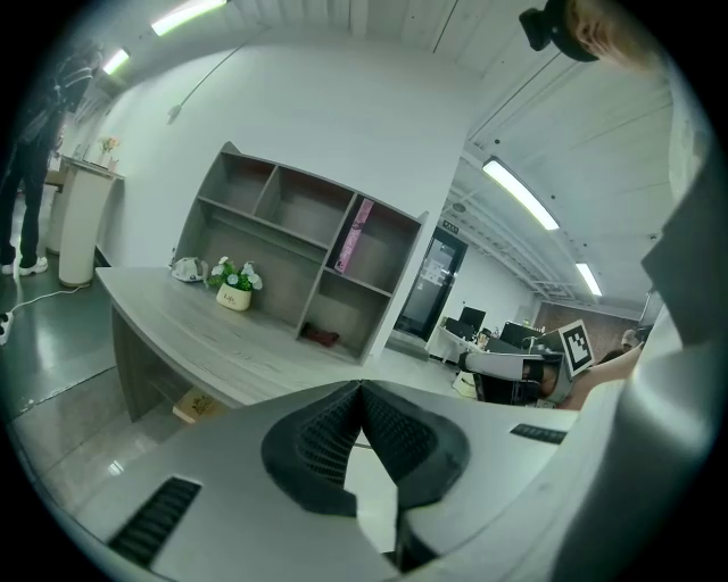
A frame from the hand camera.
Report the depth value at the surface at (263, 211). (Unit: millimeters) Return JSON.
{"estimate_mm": 555}
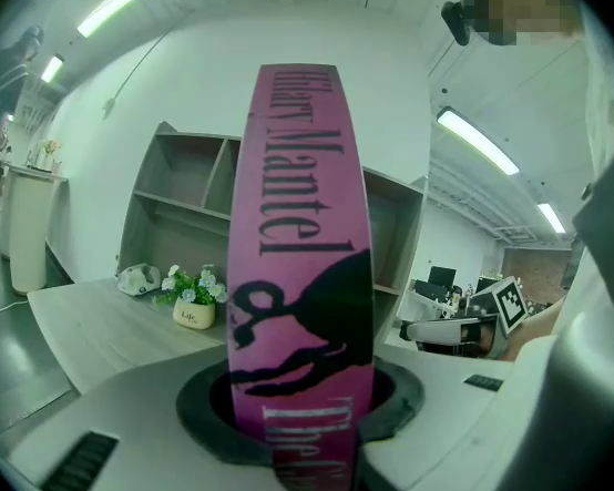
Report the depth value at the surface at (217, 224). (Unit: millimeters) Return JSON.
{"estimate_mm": 497}
